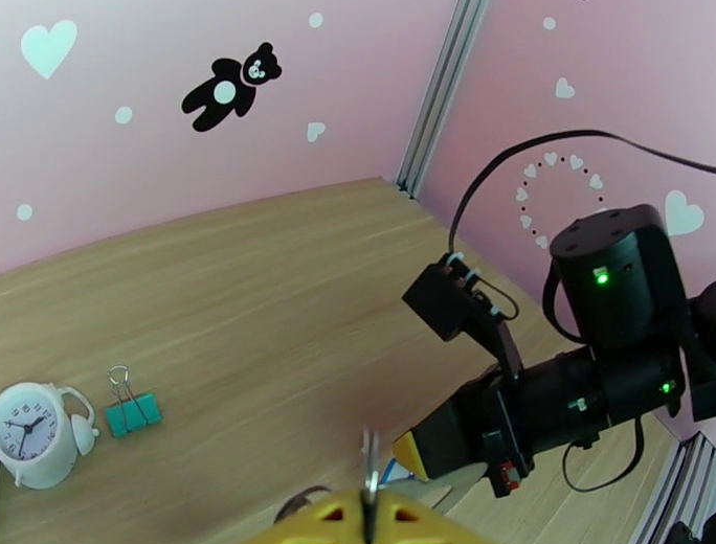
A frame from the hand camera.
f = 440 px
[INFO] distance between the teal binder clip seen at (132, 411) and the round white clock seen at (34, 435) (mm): 102
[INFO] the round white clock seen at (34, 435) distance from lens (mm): 267
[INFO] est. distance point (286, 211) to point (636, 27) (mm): 622
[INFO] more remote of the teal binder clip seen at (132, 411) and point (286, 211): point (286, 211)
